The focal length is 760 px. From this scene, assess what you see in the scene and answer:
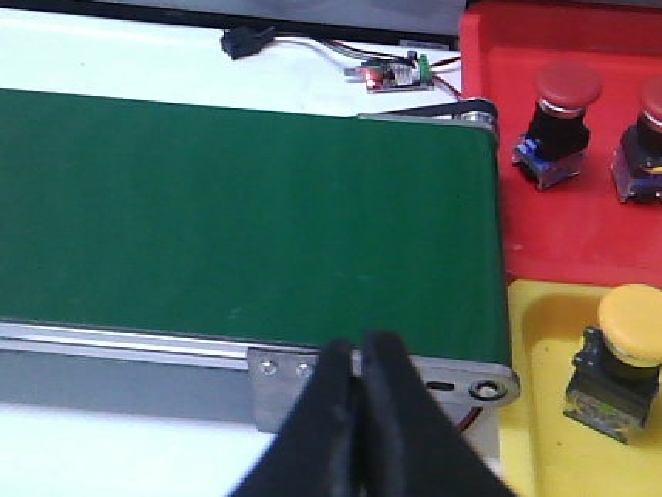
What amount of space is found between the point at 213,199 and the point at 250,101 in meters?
0.18

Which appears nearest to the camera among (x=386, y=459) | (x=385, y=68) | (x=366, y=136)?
(x=386, y=459)

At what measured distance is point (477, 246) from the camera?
35.6 centimetres

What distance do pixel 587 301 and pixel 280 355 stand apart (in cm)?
16.7

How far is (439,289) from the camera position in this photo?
0.34 m

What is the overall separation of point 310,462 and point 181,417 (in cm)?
31.1

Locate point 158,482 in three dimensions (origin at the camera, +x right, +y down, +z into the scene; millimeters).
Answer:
(-78, 105, 358)

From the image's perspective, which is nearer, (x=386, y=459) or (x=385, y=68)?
(x=386, y=459)

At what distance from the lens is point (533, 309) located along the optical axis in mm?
389

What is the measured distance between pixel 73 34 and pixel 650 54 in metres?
0.43

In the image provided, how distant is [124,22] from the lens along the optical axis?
591 mm

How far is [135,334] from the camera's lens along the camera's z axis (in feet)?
1.07

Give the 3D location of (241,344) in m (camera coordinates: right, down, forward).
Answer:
(-0.037, 0.040, 0.324)

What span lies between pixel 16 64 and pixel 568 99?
0.39 meters

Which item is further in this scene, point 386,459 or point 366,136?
point 366,136

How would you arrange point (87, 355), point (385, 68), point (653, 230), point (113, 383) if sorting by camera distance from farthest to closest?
point (385, 68) → point (653, 230) → point (113, 383) → point (87, 355)

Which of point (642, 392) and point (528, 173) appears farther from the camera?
point (528, 173)

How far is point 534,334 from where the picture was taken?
39.7 cm

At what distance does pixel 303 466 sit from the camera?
80mm

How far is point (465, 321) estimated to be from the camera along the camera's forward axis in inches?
12.95

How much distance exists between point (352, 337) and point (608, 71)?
13.16 inches

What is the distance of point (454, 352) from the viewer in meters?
0.32

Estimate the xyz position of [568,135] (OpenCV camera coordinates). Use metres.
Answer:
(0.138, -0.066, 0.435)
